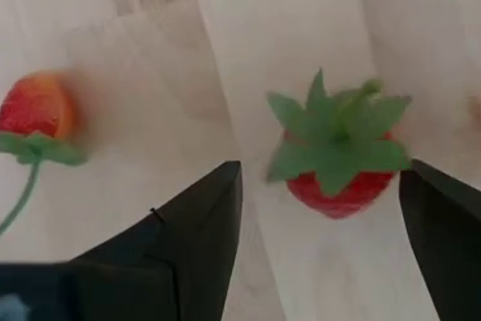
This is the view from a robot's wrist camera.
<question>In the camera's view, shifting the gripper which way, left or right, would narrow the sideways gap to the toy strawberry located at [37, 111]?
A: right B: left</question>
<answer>B: left</answer>
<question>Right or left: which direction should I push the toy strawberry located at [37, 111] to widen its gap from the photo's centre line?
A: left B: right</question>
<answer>A: left</answer>
